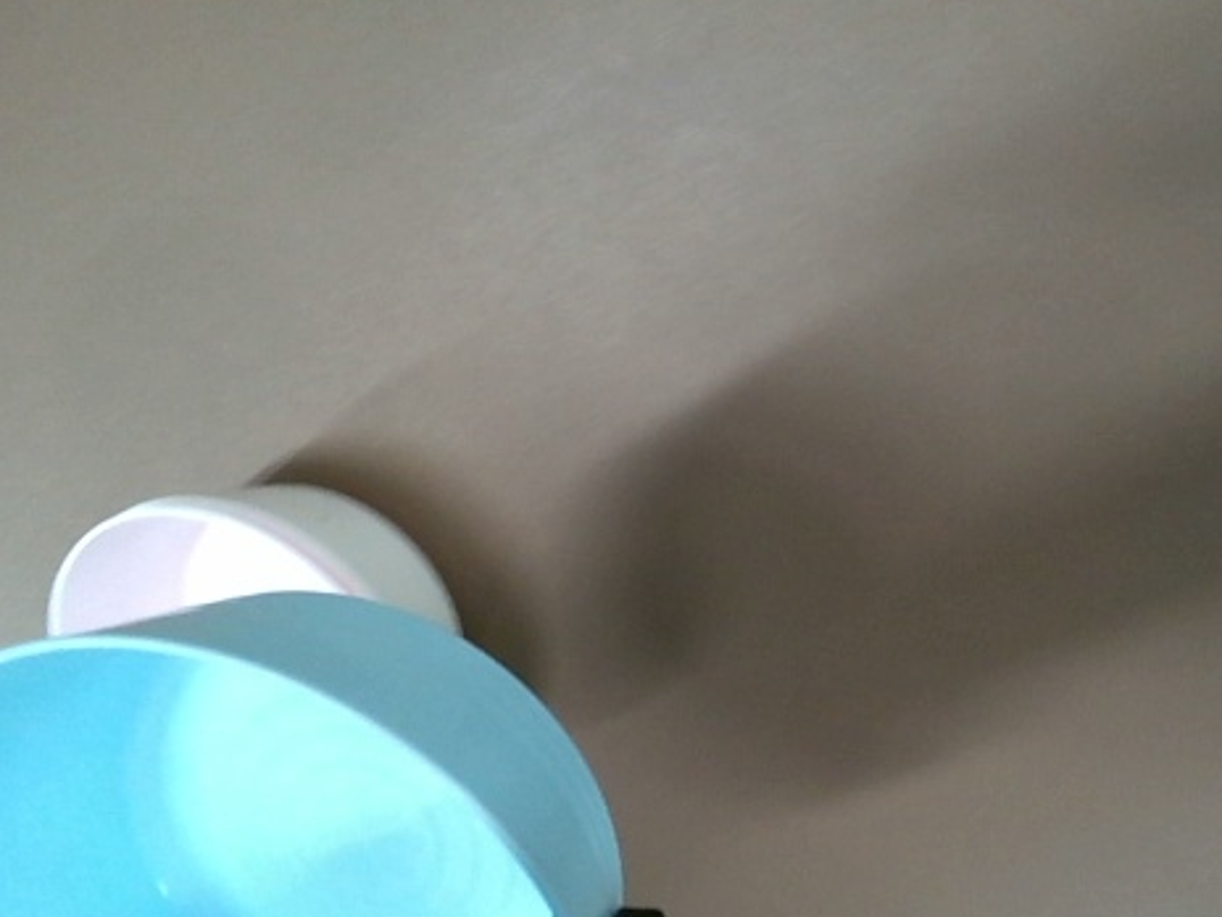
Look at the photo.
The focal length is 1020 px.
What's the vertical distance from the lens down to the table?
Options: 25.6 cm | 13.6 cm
25.6 cm
